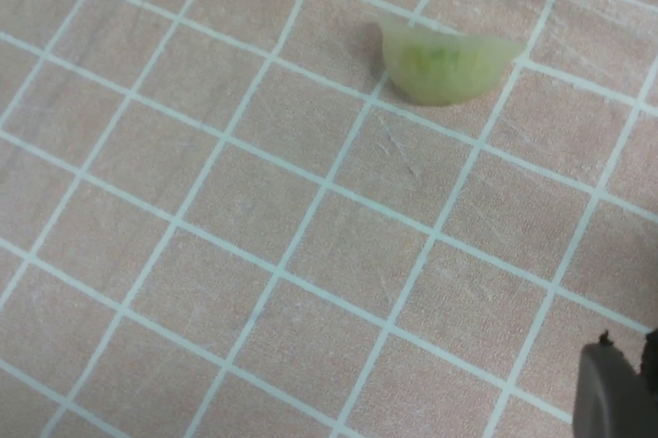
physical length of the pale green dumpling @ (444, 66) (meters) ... 0.048
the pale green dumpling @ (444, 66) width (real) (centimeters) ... 2.7
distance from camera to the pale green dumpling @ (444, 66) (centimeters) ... 23.6
